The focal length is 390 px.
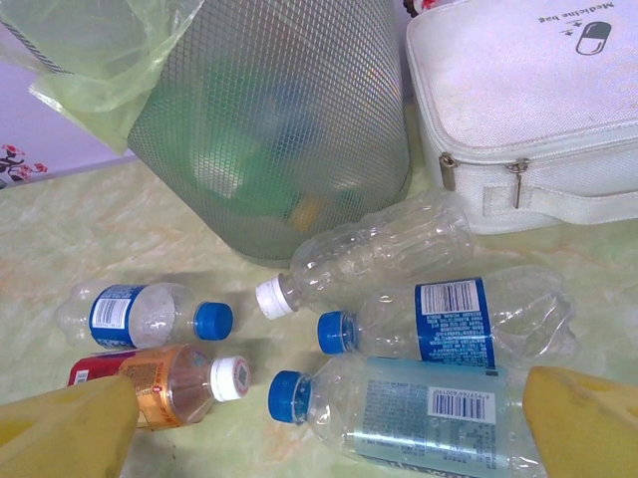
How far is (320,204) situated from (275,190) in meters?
0.038

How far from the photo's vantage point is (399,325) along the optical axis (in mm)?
240

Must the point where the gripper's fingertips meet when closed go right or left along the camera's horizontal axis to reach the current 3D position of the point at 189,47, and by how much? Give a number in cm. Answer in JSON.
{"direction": "left", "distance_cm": 6.1}

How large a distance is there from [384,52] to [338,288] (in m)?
0.161

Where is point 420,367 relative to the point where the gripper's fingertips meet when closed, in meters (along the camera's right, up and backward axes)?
(0.054, -0.036, -0.126)

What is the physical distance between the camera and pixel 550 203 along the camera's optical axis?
0.861 ft

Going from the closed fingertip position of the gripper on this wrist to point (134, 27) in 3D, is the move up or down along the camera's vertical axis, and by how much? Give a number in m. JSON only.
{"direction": "up", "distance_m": 0.124}

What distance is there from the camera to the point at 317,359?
0.977ft

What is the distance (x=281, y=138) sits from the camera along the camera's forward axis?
23.7cm

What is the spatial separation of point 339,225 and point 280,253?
66 millimetres

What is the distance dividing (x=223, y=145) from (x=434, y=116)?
153mm

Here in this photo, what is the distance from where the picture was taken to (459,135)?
259 mm

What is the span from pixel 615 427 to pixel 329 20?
0.678 feet

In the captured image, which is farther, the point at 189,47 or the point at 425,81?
the point at 425,81

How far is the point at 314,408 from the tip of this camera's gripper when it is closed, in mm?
153

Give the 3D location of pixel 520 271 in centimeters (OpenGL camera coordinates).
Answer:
(12.2, -2.0, -23.7)

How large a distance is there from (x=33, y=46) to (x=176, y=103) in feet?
0.213

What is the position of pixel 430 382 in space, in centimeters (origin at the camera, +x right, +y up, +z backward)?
(5.9, -7.8, -20.9)

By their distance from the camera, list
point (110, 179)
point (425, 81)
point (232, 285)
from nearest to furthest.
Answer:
1. point (425, 81)
2. point (232, 285)
3. point (110, 179)

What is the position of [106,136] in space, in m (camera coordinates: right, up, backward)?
(-0.125, 0.060, -0.223)

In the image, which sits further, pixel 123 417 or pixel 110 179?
pixel 110 179

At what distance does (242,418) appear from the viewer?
0.944ft

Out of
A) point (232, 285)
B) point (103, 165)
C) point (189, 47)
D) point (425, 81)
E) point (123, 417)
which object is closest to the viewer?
point (123, 417)

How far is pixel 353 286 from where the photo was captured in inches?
10.75

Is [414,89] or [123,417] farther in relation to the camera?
[414,89]

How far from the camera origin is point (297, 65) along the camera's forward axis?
0.207 metres

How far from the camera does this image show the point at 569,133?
233mm
